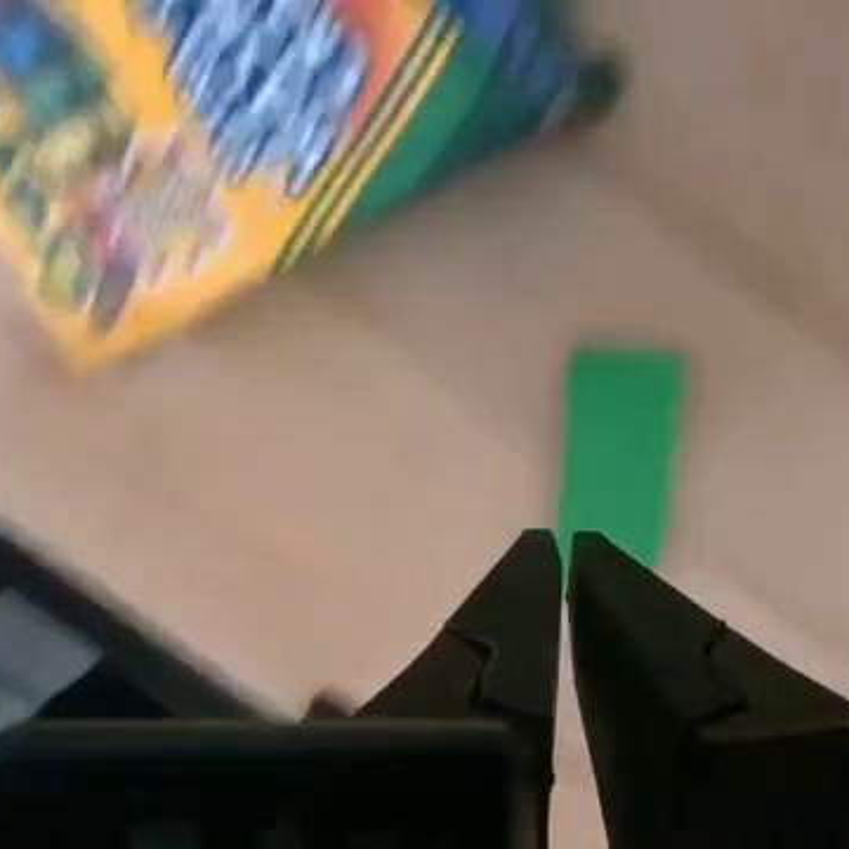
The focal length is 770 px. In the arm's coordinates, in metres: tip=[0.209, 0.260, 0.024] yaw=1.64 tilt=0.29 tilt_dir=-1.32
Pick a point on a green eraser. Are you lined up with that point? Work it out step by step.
Green eraser: at (626, 378)
Going straight down, the gripper lands at: (609, 452)
Gap right in the image ≈ 0.002 m
Gap up in the image ≈ 0.015 m
Image right, in the arm's axes = (cos(yaw), sin(yaw)) = (cos(1.64), sin(1.64)) = (-0.069, 0.998)
Image up, in the arm's axes = (-sin(yaw), cos(yaw)) = (-0.998, -0.069)
Move = gap right * image right + gap up * image up = 0.002 * (-0.069, 0.998) + 0.015 * (-0.998, -0.069) = (-0.015, 0.001) m
Target = tip + move = (0.209, 0.260) + (-0.015, 0.001) = (0.194, 0.261) m
Length of the move = sqrt((-0.015)^2 + 0.001^2) = 0.015 m
Lined up (within 0.02 m)? 0.015 < 0.02, so yes
